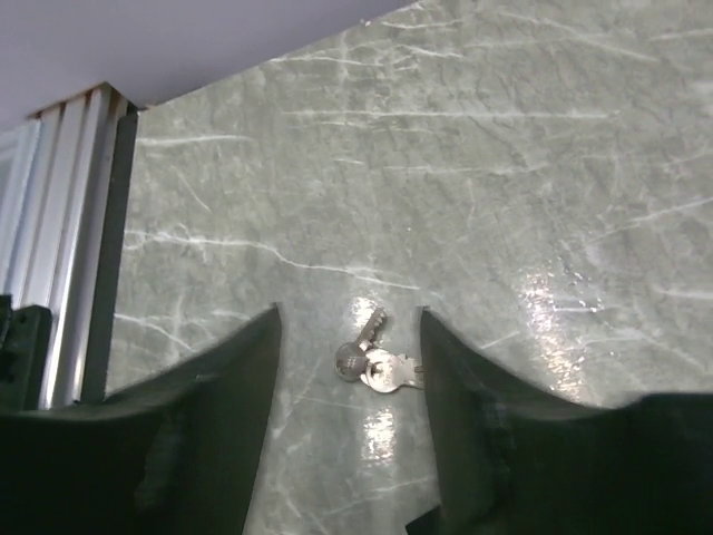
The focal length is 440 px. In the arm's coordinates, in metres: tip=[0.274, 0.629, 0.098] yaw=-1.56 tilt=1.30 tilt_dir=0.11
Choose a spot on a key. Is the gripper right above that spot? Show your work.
Key: at (390, 372)
Going straight down, the gripper lands at: (404, 361)
Gap right in the picture ≈ -0.007 m
Gap up in the picture ≈ -0.005 m
Picture right, in the arm's axes = (cos(yaw), sin(yaw)) = (cos(-1.56), sin(-1.56)) = (0.011, -1.000)
Picture up, in the arm's axes = (-sin(yaw), cos(yaw)) = (1.000, 0.011)
Move = gap right × picture right + gap up × picture up = -0.007 × (0.011, -1.000) + (-0.005) × (1.000, 0.011) = (-0.005, 0.007) m
Goal = tip + move = (0.274, 0.629) + (-0.005, 0.007) = (0.269, 0.636) m
Length of the move = √((-0.005)² + 0.007²) = 0.009 m
Lined up (within 0.02 m)? 0.009 < 0.02, so yes
